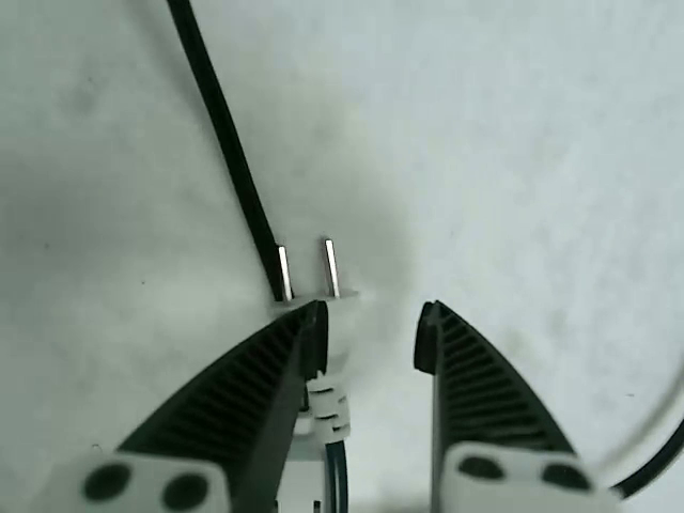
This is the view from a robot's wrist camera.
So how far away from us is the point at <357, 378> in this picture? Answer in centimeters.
14.6
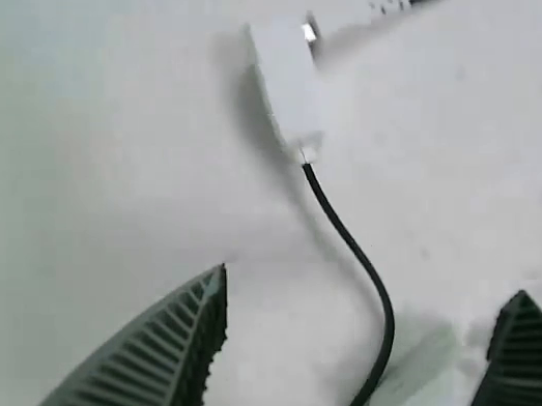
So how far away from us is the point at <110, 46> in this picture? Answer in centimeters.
18.9
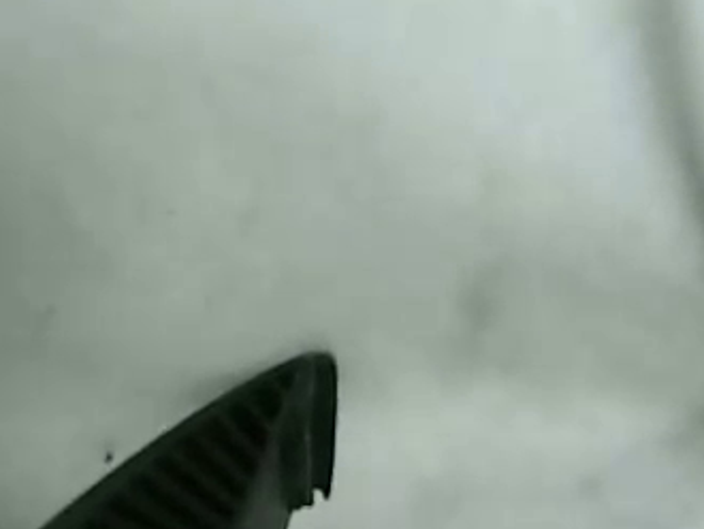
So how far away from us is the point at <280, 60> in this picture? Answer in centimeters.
11.0
